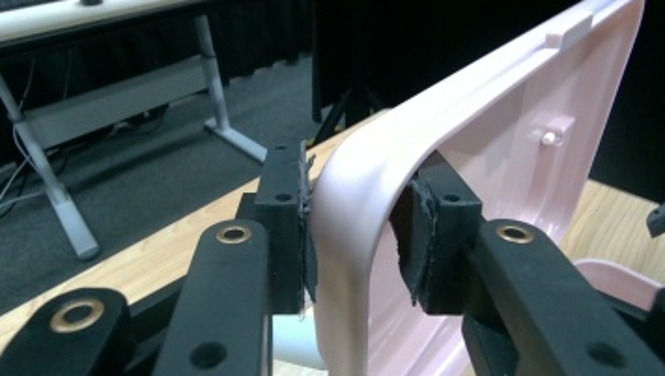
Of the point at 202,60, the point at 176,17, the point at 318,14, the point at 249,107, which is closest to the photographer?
the point at 176,17

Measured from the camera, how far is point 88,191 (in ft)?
5.342

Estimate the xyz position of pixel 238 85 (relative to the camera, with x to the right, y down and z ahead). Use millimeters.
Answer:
(-562, -610, 2377)

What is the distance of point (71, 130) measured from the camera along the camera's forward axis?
1455 millimetres

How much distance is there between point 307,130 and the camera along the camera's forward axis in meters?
1.943

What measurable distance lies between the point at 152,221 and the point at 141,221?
1.70 inches

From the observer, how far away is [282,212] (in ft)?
0.268

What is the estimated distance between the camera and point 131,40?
1.810 meters

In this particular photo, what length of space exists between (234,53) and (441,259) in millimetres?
2431

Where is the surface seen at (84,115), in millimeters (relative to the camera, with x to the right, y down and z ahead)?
(-920, -271, 1464)

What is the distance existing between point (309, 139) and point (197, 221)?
139.3cm

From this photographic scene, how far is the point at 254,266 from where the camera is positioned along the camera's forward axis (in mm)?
66

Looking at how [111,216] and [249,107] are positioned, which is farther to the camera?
[249,107]

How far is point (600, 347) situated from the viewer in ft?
0.173

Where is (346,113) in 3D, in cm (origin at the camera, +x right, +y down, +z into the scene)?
(5.5, -30.5, 165.1)

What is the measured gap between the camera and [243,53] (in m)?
2.346

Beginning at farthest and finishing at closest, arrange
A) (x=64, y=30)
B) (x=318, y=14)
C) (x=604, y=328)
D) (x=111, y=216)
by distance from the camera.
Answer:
1. (x=111, y=216)
2. (x=318, y=14)
3. (x=64, y=30)
4. (x=604, y=328)

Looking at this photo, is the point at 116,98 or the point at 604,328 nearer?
the point at 604,328

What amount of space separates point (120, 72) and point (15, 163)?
0.613 meters

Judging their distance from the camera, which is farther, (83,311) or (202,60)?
(202,60)

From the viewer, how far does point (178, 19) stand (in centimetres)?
109.0

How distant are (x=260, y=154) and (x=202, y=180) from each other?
0.873 feet

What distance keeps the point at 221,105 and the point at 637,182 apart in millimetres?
1530
